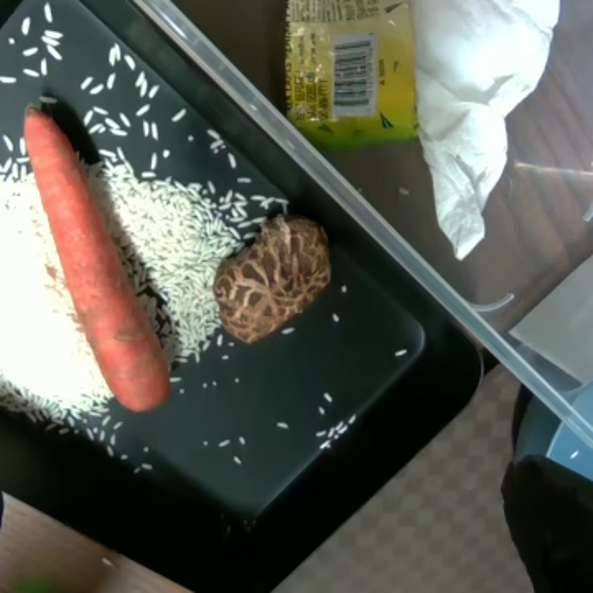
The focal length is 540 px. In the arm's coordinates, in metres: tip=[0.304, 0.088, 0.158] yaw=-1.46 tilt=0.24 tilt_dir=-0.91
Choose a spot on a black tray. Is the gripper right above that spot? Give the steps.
Black tray: pixel (219, 521)
Going straight down, the gripper lands at: (179, 255)
Error right in the image ≈ 0.017 m
Error up in the image ≈ -0.159 m
Image right, in the arm's axes = (cos(yaw), sin(yaw)) = (cos(-1.46), sin(-1.46)) = (0.111, -0.994)
Image up, in the arm's axes = (-sin(yaw), cos(yaw)) = (0.994, 0.111)
Move = error right × image right + error up × image up = 0.017 × (0.111, -0.994) + (-0.159) × (0.994, 0.111) = (-0.156, -0.035) m
Goal = tip + move = (0.304, 0.088) + (-0.156, -0.035) = (0.148, 0.053) m
Length of the move = √((-0.156)² + (-0.035)²) = 0.160 m
Lined up (within 0.02 m)? 0.160 ≥ 0.02, so no
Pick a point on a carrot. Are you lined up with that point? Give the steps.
Carrot: pixel (124, 343)
Going straight down, the gripper lands at: (179, 255)
Error right in the image ≈ -0.028 m
Error up in the image ≈ -0.030 m
Image right, in the arm's axes = (cos(yaw), sin(yaw)) = (cos(-1.46), sin(-1.46)) = (0.111, -0.994)
Image up, in the arm's axes = (-sin(yaw), cos(yaw)) = (0.994, 0.111)
Move = error right × image right + error up × image up = -0.028 × (0.111, -0.994) + (-0.030) × (0.994, 0.111) = (-0.033, 0.025) m
Goal = tip + move = (0.304, 0.088) + (-0.033, 0.025) = (0.271, 0.113) m
Length of the move = √((-0.033)² + 0.025²) = 0.041 m
Lined up (within 0.02 m)? 0.041 ≥ 0.02, so no
